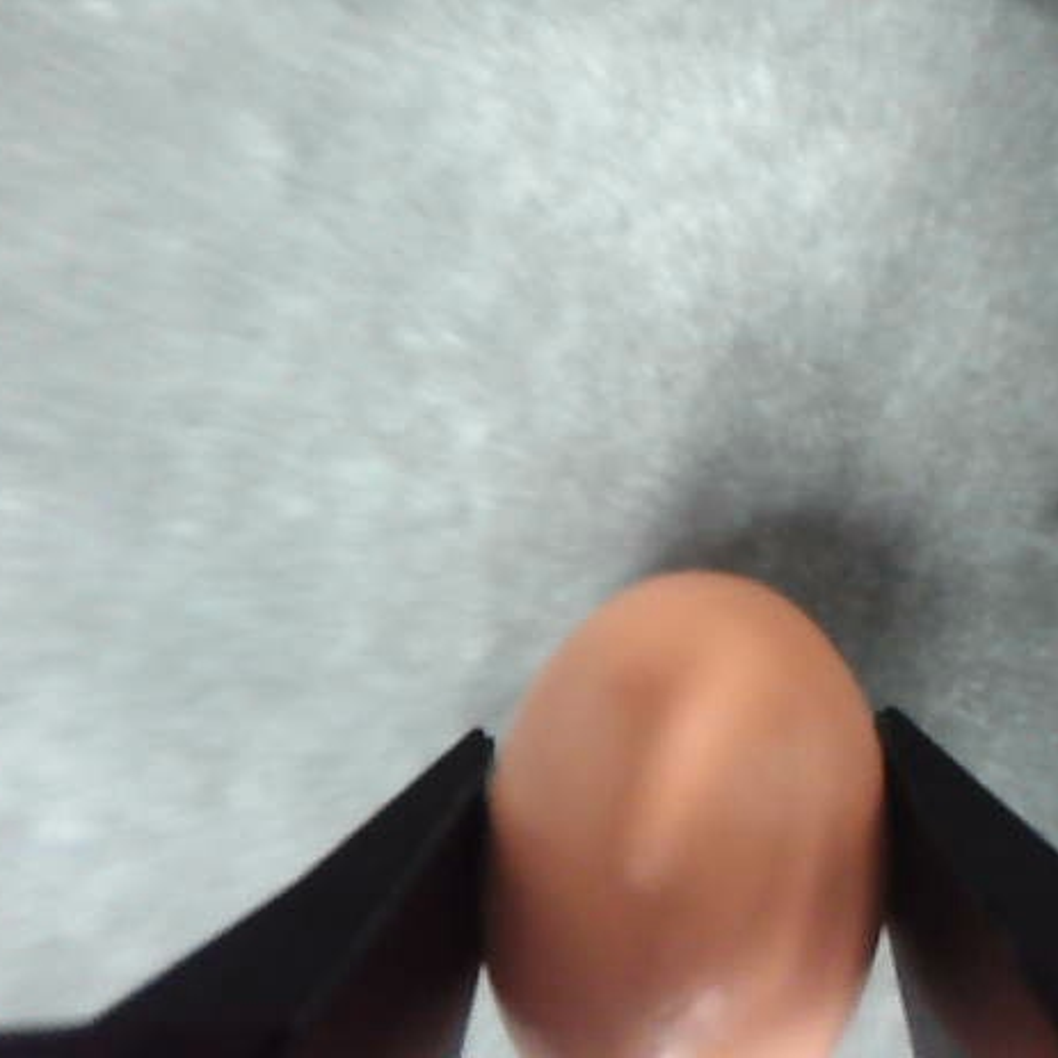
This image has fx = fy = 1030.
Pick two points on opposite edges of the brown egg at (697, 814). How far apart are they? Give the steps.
Actual size: about 3.6 cm
Opposite edges: (492, 814), (880, 814)
Size in the image = 880 - 492 = 388 px
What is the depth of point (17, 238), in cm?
15.4
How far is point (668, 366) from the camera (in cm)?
14.1
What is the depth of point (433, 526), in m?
0.145
